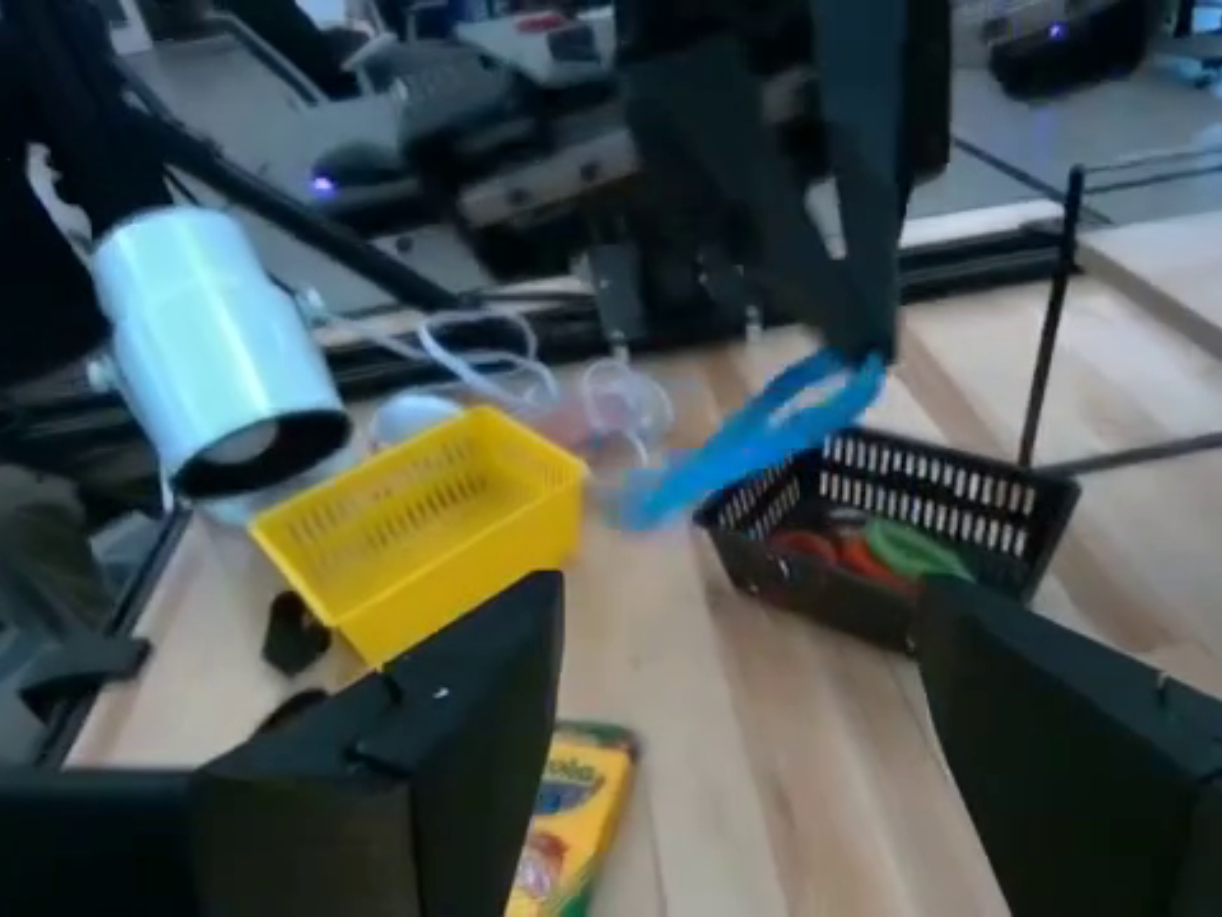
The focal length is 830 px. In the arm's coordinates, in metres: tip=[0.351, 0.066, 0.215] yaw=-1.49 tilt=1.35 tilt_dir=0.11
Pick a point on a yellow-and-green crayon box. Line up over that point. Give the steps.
Yellow-and-green crayon box: pixel (591, 765)
Going straight down, the gripper lands: below the image
Error right in the image ≈ -0.069 m
Error up in the image ≈ 0.142 m
Image right, in the arm's axes = (cos(yaw), sin(yaw)) = (cos(-1.49), sin(-1.49)) = (0.081, -0.997)
Image up, in the arm's axes = (-sin(yaw), cos(yaw)) = (0.997, 0.081)
Move = error right × image right + error up × image up = -0.069 × (0.081, -0.997) + 0.142 × (0.997, 0.081) = (0.136, 0.080) m
Goal = tip + move = (0.351, 0.066) + (0.136, 0.080) = (0.487, 0.146) m
Length of the move = √(0.136² + 0.080²) = 0.158 m
Already lined up (within 0.02 m)? 0.158 ≥ 0.02, so no
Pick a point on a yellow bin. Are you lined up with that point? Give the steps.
Yellow bin: pixel (403, 538)
Going straight down, the gripper lands: below the image
Error right in the image ≈ -0.198 m
Error up in the image ≈ 0.315 m
Image right, in the arm's axes = (cos(yaw), sin(yaw)) = (cos(-1.49), sin(-1.49)) = (0.081, -0.997)
Image up, in the arm's axes = (-sin(yaw), cos(yaw)) = (0.997, 0.081)
Move = error right × image right + error up × image up = -0.198 × (0.081, -0.997) + 0.315 × (0.997, 0.081) = (0.298, 0.223) m
Goal = tip + move = (0.351, 0.066) + (0.298, 0.223) = (0.649, 0.289) m
Length of the move = √(0.298² + 0.223²) = 0.372 m
Lined up (within 0.02 m)? 0.372 ≥ 0.02, so no
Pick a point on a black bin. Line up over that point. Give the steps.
Black bin: pixel (994, 508)
Going straight down, the gripper lands: below the image
Error right in the image ≈ 0.137 m
Error up in the image ≈ 0.263 m
Image right, in the arm's axes = (cos(yaw), sin(yaw)) = (cos(-1.49), sin(-1.49)) = (0.081, -0.997)
Image up, in the arm's axes = (-sin(yaw), cos(yaw)) = (0.997, 0.081)
Move = error right × image right + error up × image up = 0.137 × (0.081, -0.997) + 0.263 × (0.997, 0.081) = (0.273, -0.115) m
Goal = tip + move = (0.351, 0.066) + (0.273, -0.115) = (0.624, -0.049) m
Length of the move = √(0.273² + (-0.115)²) = 0.296 m
Already lined up (within 0.02 m)? 0.296 ≥ 0.02, so no
